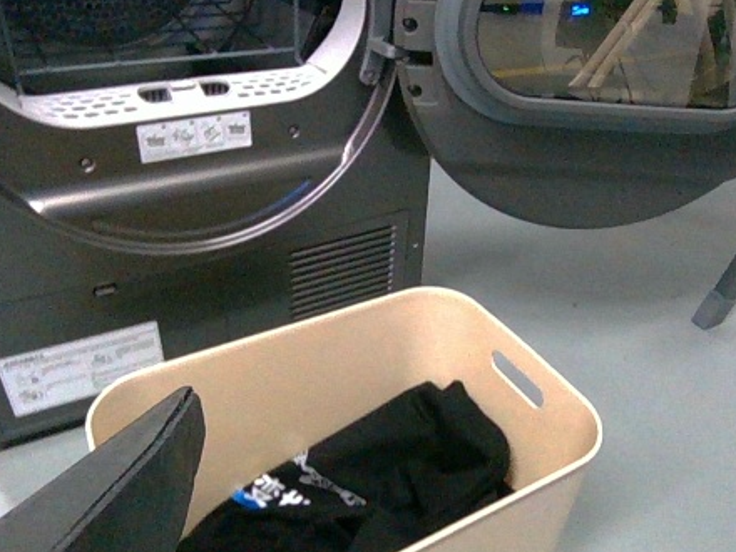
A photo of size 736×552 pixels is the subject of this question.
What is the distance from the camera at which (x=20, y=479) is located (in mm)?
750

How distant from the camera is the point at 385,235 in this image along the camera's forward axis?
34.60 inches

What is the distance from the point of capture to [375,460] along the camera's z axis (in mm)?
648

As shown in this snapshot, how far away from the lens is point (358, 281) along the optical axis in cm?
89.5

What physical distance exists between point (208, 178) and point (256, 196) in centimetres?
6.0

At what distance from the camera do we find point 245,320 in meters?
0.84

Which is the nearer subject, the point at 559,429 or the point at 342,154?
the point at 559,429

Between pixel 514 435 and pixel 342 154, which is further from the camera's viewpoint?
pixel 342 154

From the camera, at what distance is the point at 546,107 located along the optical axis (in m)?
0.78

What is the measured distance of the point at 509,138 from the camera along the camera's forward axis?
2.658 feet

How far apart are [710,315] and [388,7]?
2.179 feet

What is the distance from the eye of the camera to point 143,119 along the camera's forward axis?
2.313 ft

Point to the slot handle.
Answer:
(517,377)

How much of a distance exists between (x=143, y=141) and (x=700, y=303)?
0.90m

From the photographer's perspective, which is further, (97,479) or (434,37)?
(434,37)

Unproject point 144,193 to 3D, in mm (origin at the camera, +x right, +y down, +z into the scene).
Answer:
(-235, -87, 722)

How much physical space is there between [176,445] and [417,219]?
2.656 feet

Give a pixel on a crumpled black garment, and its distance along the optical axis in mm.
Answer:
(350, 485), 633 mm

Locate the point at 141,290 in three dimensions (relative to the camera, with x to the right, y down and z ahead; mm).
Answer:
(-251, 16, 757)
